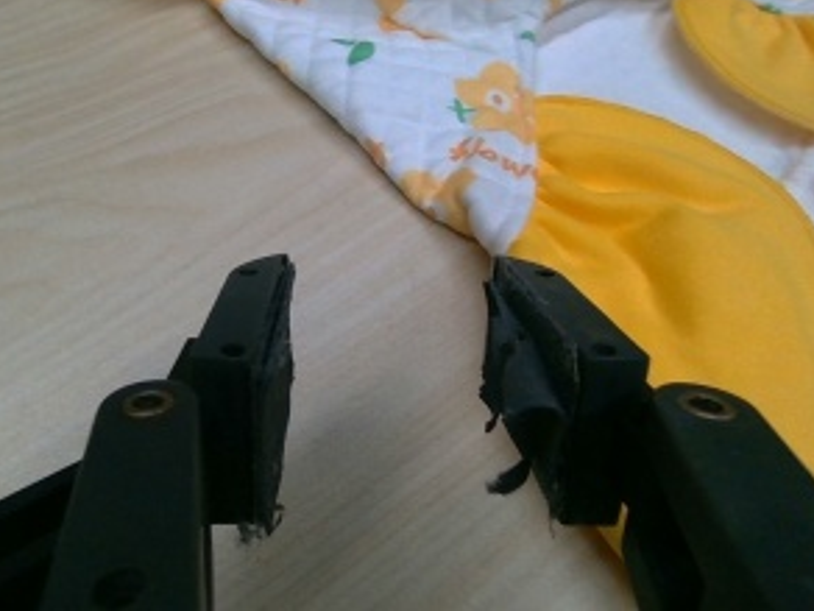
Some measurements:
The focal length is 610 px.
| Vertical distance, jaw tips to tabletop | 26 millimetres |
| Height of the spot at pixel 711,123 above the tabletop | 0 millimetres |
